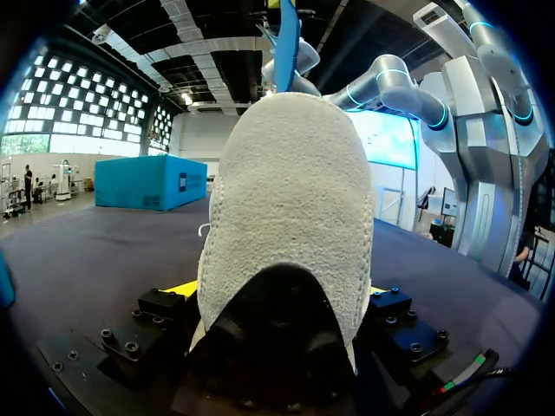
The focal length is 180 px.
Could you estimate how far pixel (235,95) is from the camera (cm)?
Maybe 541.7 centimeters.
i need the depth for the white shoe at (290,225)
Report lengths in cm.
The depth is 5.8 centimeters.
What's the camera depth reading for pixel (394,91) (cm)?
I'd estimate 35.6 centimeters.
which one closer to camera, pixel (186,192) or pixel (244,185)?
Pixel (244,185), it seems.
